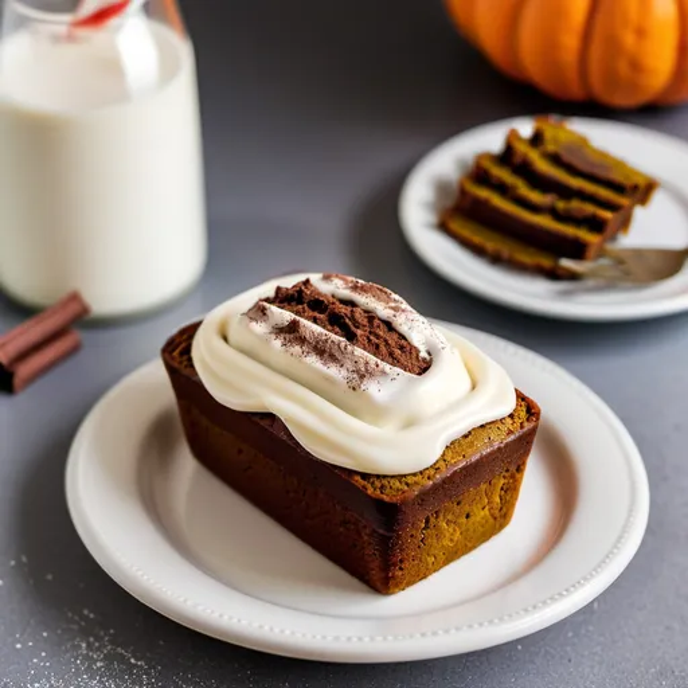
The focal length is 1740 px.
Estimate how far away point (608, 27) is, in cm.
84.8
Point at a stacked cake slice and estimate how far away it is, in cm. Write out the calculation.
Pixel: (544, 199)
Edge pixels: (442, 218), (655, 180)
Size in the image = sqrt((655 - 442)^2 + (218 - 180)^2) = 216 px
True size: about 9.8 cm
Distance = focal length * true size / size in the image = 1740 * 9.8 / 216 = 78.9 cm
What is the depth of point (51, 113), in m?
0.680
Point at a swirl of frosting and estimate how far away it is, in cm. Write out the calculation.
Pixel: (348, 378)
Edge pixels: (195, 337), (509, 413)
Size in the image = sqrt((509 - 195)^2 + (413 - 337)^2) = 323 px
True size: about 11.0 cm
Distance = focal length * true size / size in the image = 1740 * 11.0 / 323 = 59.3 cm
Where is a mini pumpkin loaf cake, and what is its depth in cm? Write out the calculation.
Pixel: (354, 422)
Edge pixels: (179, 331), (512, 511)
Size in the image = sqrt((512 - 179)^2 + (511 - 331)^2) = 379 px
True size: about 13.0 cm
Distance = focal length * true size / size in the image = 1740 * 13.0 / 379 = 59.7 cm
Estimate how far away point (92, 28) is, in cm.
68.3
